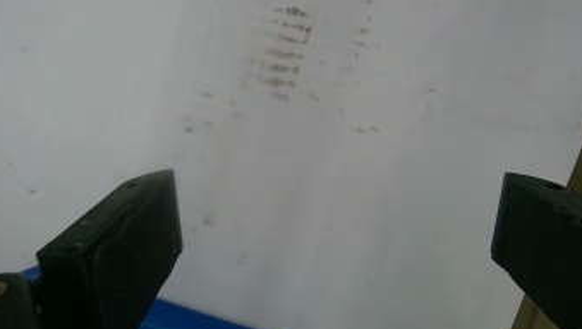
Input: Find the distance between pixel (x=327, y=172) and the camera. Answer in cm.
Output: approximately 29.4 cm
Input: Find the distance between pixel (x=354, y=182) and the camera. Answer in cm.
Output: approximately 29.3 cm
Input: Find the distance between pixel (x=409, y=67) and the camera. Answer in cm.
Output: approximately 28.3 cm
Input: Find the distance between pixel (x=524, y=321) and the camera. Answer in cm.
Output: approximately 38.5 cm
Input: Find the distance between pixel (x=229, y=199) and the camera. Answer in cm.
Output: approximately 30.3 cm
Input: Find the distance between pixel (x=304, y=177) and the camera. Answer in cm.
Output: approximately 29.6 cm
